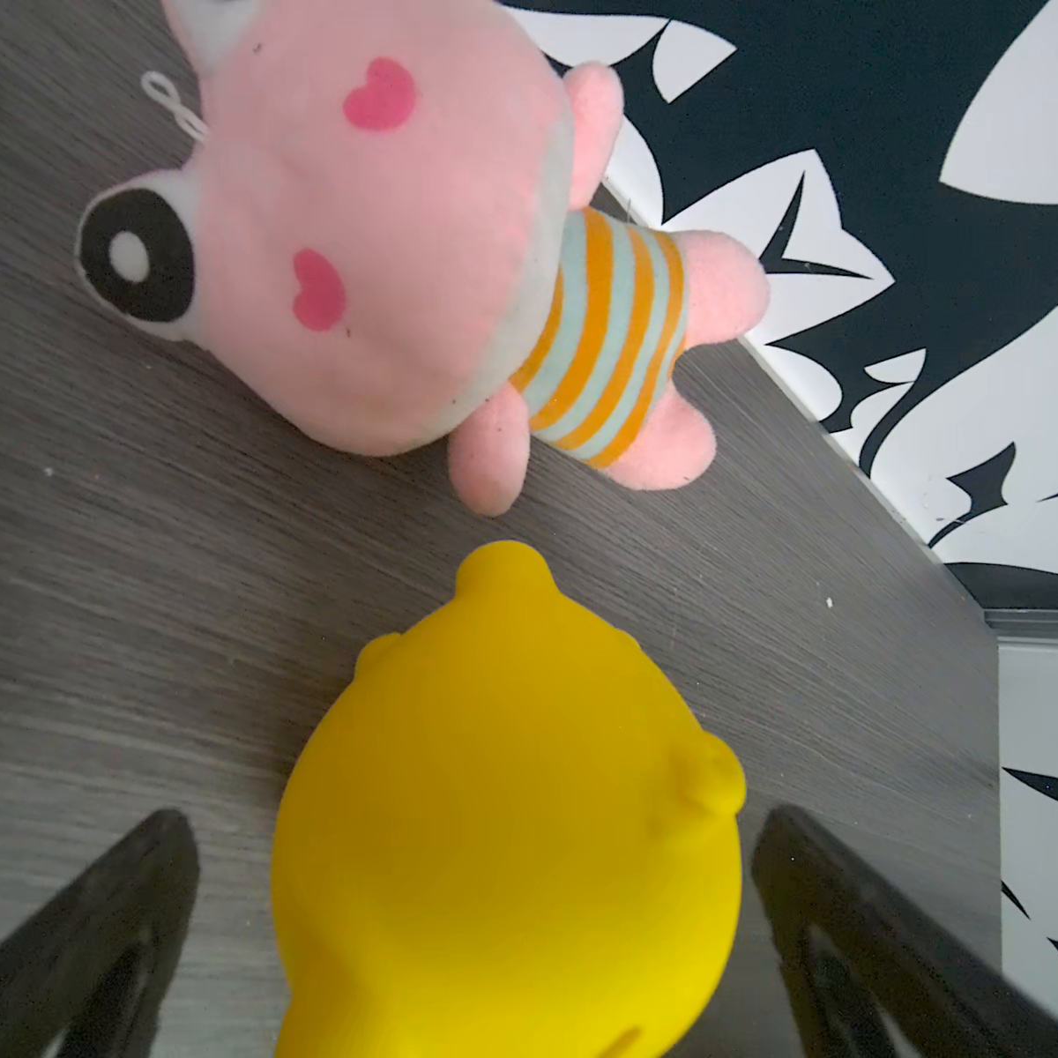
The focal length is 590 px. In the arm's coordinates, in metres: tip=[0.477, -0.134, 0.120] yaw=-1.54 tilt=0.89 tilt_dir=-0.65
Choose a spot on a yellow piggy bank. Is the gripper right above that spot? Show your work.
Yellow piggy bank: pixel (511, 872)
Going straight down, the gripper lands at: (369, 799)
Error right in the image ~ 0.019 m
Error up in the image ~ -0.010 m
Image right, in the arm's axes = (cos(yaw), sin(yaw)) = (cos(-1.54), sin(-1.54)) = (0.031, -1.000)
Image up, in the arm's axes = (-sin(yaw), cos(yaw)) = (1.000, 0.031)
Move = error right * image right + error up * image up = 0.019 * (0.031, -1.000) + (-0.010) * (1.000, 0.031) = (-0.009, -0.019) m
New position = tip + move = (0.477, -0.134) + (-0.009, -0.019) = (0.468, -0.153) m
Length of the move = sqrt((-0.009)**2 + (-0.019)**2) = 0.021 m
Lined up (within 0.02 m)? 0.021 >= 0.02, so no
